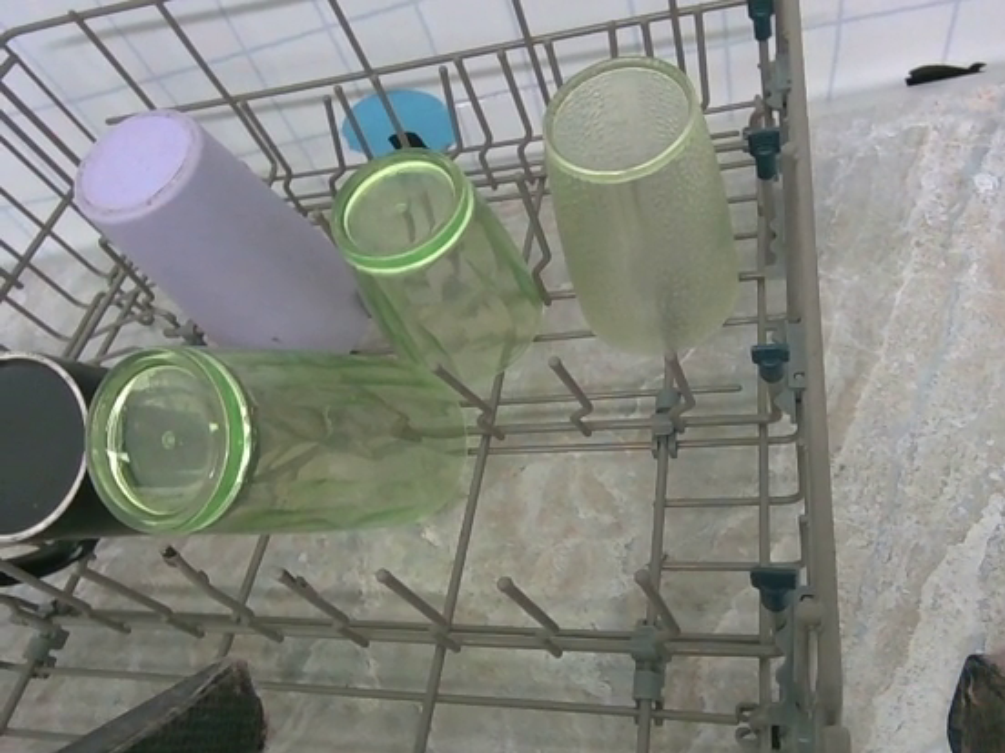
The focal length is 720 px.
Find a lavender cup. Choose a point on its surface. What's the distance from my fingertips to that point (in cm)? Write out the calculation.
Where the fingertips would meet: at (604, 697), depth ≈ 9.5 cm
Lavender cup: at (210, 237), depth ≈ 30.9 cm
Forward = object depth − fingertip depth = 30.9 − 9.5 = 21.4 cm
Right of the fingertips ≈ -16.8 cm
Down from the fingertips ≈ -12.2 cm
Distance = √(forward² + right² + down²) = √(21.4² + (-16.8)² + (-12.2)²) = 29.8 cm
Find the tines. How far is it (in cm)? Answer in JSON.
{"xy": [328, 606], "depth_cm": 35.1}
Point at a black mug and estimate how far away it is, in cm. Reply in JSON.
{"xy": [33, 446], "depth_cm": 29.1}
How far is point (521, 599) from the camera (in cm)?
32.3
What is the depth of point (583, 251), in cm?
28.9
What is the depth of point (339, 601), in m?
0.361
